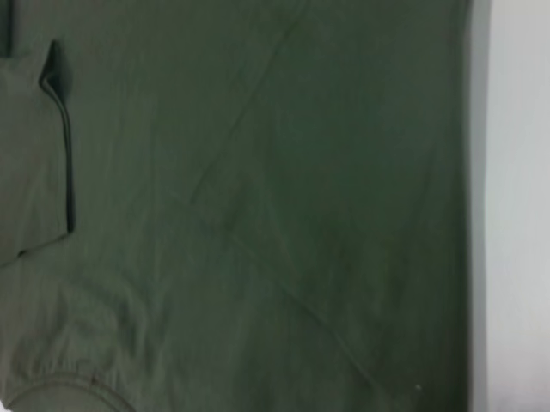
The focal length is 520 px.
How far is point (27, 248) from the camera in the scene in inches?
16.62

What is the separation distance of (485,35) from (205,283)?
7.32 inches

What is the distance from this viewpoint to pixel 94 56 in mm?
407

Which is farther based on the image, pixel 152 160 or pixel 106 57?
pixel 106 57

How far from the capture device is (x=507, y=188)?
0.656ft

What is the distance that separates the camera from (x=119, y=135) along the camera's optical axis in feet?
1.210

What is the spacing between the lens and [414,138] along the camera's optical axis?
227 millimetres

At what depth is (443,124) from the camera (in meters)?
0.220

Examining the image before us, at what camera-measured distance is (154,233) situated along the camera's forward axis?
12.89 inches

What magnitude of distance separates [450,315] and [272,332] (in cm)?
9.0

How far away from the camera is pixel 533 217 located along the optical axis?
0.193 m

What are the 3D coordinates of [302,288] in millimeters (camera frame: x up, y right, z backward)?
(-39, 10, -251)

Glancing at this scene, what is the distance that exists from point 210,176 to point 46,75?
22.4cm

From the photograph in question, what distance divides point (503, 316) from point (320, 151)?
112mm

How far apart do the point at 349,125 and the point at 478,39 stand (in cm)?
6.5

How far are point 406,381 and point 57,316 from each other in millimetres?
269

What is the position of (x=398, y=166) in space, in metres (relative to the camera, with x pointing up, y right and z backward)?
(0.018, 0.052, -0.230)

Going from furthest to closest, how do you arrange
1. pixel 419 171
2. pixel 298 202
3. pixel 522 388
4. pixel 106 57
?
pixel 106 57
pixel 298 202
pixel 419 171
pixel 522 388

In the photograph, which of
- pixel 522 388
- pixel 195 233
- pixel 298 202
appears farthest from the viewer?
pixel 195 233

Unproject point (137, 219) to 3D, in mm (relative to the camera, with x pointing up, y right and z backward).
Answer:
(-8, -94, -341)

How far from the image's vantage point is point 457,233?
209mm

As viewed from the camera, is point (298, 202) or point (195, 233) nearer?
point (298, 202)
